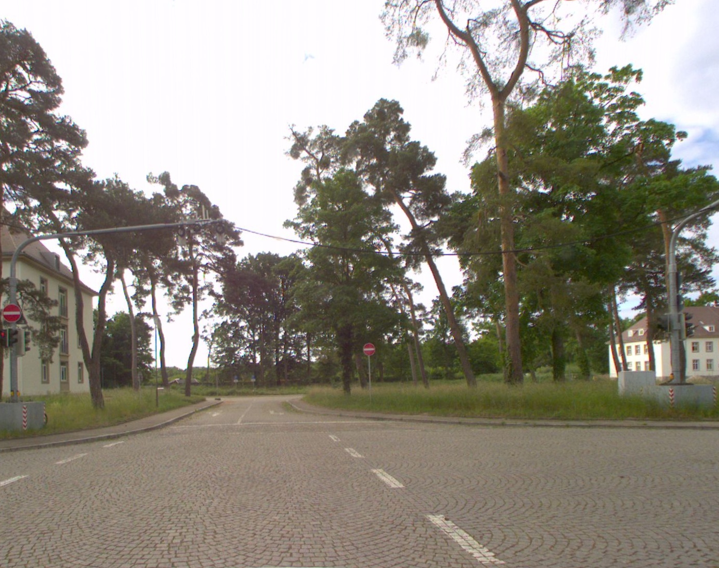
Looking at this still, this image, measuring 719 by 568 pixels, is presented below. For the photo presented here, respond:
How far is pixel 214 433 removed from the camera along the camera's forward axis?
14.2 metres

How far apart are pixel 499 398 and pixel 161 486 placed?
16445 mm

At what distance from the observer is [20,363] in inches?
1365

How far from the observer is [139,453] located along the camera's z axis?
10.0 meters

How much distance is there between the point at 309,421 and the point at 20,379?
28.7 m

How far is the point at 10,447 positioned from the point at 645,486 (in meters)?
13.7

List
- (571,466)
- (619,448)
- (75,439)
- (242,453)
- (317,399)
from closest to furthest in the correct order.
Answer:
(571,466) < (242,453) < (619,448) < (75,439) < (317,399)

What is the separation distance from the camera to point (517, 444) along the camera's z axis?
11.5 m

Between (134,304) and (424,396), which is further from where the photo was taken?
(134,304)

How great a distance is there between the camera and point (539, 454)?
33.0 ft

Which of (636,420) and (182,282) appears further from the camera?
(182,282)

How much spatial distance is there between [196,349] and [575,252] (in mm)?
30578

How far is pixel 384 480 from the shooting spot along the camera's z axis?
7.23 metres

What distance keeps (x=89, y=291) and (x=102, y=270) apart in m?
36.6

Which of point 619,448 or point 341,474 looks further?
point 619,448

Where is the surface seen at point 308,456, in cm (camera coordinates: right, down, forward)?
(-103, 341, 970)

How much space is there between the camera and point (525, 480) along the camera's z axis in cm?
742

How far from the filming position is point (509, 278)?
2469 centimetres

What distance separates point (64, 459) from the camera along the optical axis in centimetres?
914

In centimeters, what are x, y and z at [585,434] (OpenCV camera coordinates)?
(568, 388, 1365)

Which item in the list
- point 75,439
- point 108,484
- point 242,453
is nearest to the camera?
point 108,484

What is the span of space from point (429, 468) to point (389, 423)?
34.1ft

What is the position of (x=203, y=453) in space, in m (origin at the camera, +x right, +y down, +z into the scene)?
(-3.32, 3.51, 9.90)
